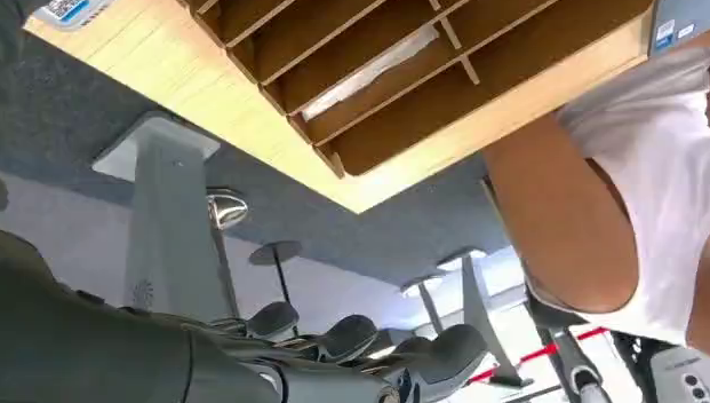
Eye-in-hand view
- Who's farther from the camera here, the spot at (475, 101) or the spot at (555, 238)?
A) the spot at (555, 238) B) the spot at (475, 101)
- A)
- Tell me the distance from the camera to the spot at (539, 206).
A) 0.637 meters B) 1.245 meters
- A)
- I want to know how far the spot at (456, 89) is from the camera.
A) 0.476 meters B) 0.190 meters C) 0.301 meters
- C)
